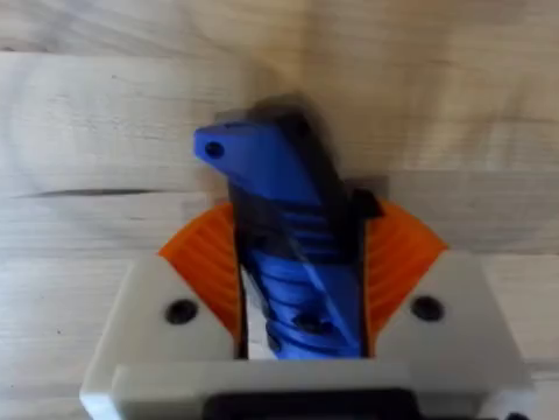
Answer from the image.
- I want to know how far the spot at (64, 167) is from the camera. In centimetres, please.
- Approximately 18.9 centimetres
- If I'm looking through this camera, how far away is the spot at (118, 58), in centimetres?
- Approximately 17.1 centimetres
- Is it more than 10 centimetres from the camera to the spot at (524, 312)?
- Yes
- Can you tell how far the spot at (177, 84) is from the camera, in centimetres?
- Approximately 17.6 centimetres
